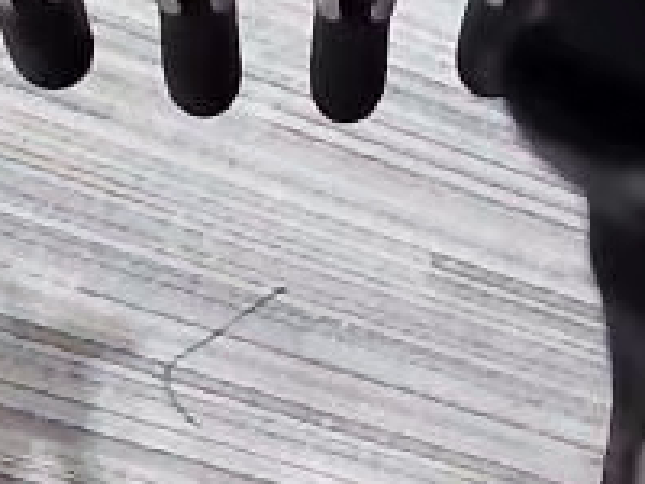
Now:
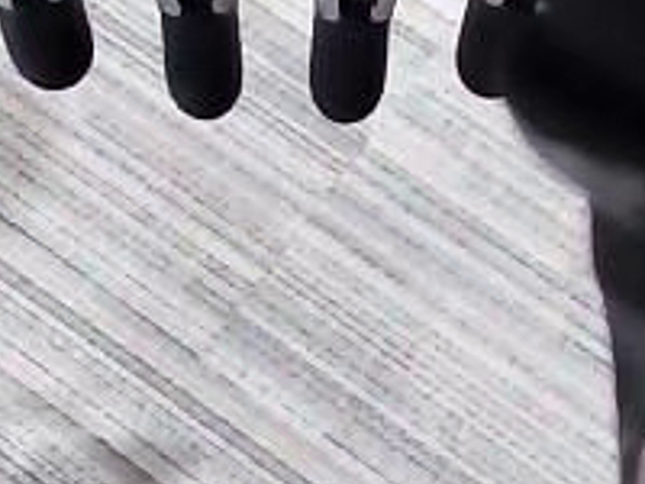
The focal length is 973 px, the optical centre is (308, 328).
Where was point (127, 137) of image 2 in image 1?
out of view
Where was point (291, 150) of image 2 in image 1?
out of view
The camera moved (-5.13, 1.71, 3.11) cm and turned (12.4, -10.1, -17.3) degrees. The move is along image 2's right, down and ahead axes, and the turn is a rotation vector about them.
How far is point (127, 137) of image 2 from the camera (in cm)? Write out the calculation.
Same point in image 1: out of view, so can't triangulate
Depth by eye ≈ 60.9 cm
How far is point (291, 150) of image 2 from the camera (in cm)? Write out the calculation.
Same point in image 1: out of view, so can't triangulate
Depth by eye ≈ 62.3 cm
